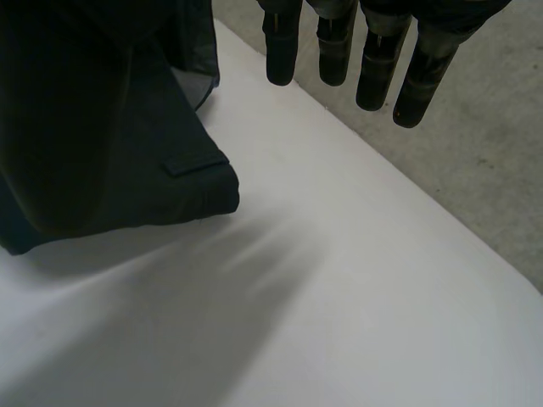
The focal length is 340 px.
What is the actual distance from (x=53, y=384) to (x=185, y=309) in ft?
0.231

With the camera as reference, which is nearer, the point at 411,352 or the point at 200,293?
the point at 200,293

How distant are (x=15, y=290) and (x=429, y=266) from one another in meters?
0.408

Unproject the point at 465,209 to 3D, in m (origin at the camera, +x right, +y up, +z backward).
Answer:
(0.378, -0.017, -0.637)

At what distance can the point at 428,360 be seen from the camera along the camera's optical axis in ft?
0.901

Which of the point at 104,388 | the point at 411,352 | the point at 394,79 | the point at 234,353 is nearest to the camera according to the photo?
the point at 104,388

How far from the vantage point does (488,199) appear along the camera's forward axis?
0.613 metres

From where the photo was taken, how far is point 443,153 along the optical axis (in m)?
0.628

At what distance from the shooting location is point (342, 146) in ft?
1.919

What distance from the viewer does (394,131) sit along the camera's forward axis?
0.659m

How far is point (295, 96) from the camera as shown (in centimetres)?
65.4

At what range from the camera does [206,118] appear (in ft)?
1.266

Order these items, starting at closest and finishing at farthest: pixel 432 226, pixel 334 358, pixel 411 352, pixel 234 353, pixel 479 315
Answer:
1. pixel 234 353
2. pixel 334 358
3. pixel 411 352
4. pixel 479 315
5. pixel 432 226

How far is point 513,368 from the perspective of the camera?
347 mm

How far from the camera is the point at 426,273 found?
39.2cm

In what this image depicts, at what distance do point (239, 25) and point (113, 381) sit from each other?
2.542ft

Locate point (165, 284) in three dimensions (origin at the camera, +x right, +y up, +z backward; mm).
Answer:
(-60, -49, -196)

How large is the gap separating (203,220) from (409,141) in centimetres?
52.9

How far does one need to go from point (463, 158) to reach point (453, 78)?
0.146 metres

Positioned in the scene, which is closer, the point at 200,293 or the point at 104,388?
the point at 104,388

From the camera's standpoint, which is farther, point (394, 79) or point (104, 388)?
point (394, 79)

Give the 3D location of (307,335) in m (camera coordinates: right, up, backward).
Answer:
(0.026, -0.090, -0.224)

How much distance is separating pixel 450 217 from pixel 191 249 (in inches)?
22.33
